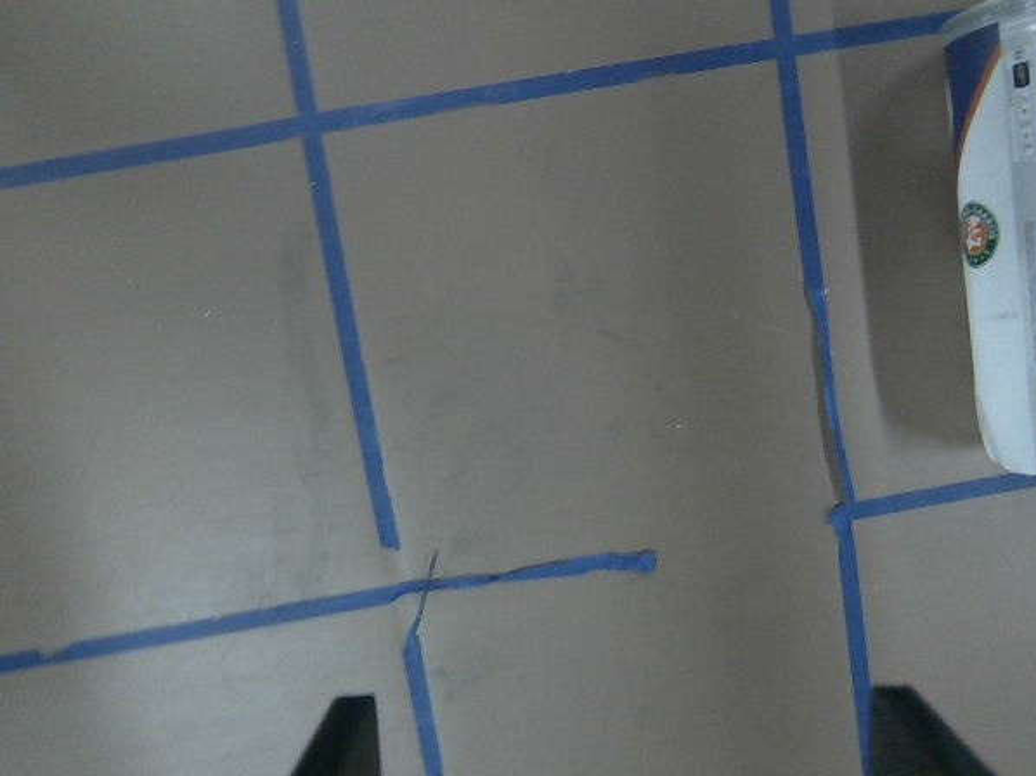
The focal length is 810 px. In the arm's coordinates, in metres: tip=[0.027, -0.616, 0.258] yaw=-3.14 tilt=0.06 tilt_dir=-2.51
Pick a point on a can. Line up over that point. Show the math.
Can: pixel (1026, 59)
Spot straight below the gripper: (559, 495)
Offset right in the picture ≈ 0.201 m
Offset up in the picture ≈ 0.194 m
Picture right, in the arm's axes = (cos(yaw), sin(yaw)) = (cos(-3.14), sin(-3.14)) = (-1.000, -0.002)
Picture up, in the arm's axes = (-sin(yaw), cos(yaw)) = (0.002, -1.000)
Move = offset right × picture right + offset up × picture up = 0.201 × (-1.000, -0.002) + 0.194 × (0.002, -1.000) = (-0.201, -0.194) m
Goal = tip + move = (0.027, -0.616) + (-0.201, -0.194) = (-0.174, -0.810) m
Distance to move = √((-0.201)² + (-0.194)²) = 0.279 m
Lined up already (within 0.02 m)? 0.279 ≥ 0.02, so no
